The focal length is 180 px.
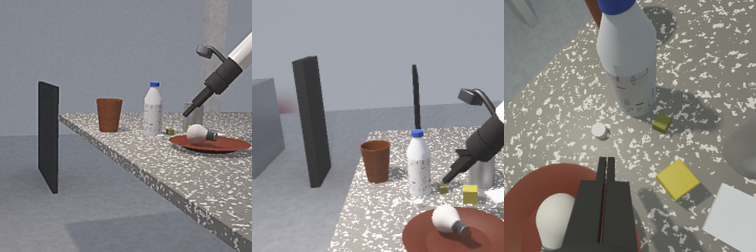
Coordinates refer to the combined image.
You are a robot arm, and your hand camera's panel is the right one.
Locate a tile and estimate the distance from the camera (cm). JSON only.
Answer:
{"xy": [742, 222], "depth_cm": 20.9}

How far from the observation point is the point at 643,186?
240mm

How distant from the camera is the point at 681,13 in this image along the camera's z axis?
341mm

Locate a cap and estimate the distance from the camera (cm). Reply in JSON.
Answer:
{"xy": [599, 130], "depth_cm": 26.5}

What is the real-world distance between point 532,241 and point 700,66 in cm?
36.3

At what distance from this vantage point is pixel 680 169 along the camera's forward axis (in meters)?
0.210

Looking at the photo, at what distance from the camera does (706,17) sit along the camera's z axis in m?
0.329

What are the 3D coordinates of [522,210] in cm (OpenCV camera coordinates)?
(-16.3, 12.8, 23.7)

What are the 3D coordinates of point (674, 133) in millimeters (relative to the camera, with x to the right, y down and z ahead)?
(62, 13, 262)

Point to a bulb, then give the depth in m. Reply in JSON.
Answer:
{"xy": [554, 221], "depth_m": 0.178}

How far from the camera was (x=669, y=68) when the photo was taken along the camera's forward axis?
303 mm

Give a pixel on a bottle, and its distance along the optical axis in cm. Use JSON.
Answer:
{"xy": [626, 41], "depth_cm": 15.8}

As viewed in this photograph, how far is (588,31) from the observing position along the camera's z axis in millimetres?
360

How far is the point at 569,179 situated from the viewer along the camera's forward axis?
243 mm

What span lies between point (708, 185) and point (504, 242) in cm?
29.4

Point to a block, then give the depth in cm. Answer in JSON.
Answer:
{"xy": [677, 179], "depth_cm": 20.6}

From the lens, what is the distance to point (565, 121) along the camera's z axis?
293 millimetres
